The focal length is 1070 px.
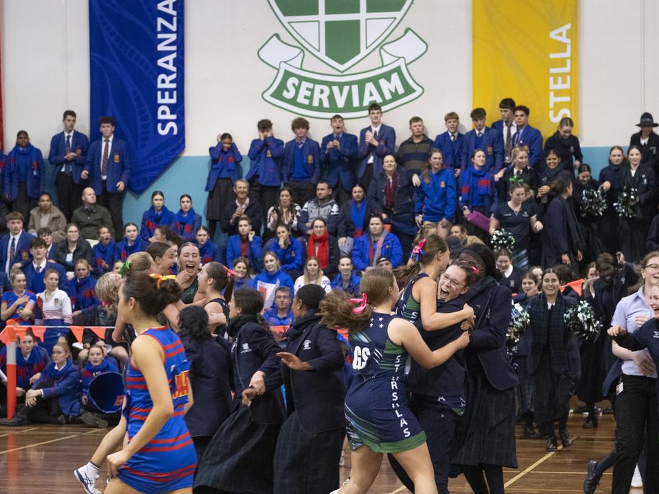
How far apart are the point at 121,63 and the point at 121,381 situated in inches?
384

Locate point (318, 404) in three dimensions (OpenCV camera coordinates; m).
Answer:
(-0.07, 0.96, 6.53)

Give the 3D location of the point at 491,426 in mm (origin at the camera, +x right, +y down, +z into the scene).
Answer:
(988, 1093, 6522)

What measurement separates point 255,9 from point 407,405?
14007mm

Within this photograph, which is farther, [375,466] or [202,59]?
[202,59]

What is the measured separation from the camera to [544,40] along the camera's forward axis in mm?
17346

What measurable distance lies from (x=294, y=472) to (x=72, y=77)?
47.9ft

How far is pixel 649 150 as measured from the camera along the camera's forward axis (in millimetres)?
15755

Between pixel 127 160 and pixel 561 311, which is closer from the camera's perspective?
pixel 561 311

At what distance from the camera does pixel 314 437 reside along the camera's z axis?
652 centimetres

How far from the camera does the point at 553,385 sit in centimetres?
1103

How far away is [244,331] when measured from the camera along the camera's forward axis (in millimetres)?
6846

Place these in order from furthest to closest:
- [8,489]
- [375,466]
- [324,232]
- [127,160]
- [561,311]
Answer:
[127,160] → [324,232] → [561,311] → [8,489] → [375,466]

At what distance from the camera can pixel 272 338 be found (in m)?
6.93

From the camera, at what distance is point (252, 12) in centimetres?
1900

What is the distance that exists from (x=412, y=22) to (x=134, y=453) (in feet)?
47.9

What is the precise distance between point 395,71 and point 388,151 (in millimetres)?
1989

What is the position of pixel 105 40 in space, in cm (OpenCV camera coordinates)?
(-403, -371, 1943)

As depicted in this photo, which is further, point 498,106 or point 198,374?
point 498,106

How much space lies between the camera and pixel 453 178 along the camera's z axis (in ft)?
52.3

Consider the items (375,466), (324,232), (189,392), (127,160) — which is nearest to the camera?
(189,392)

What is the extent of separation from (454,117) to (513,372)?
10.5m

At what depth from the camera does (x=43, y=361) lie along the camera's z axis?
14.1 meters
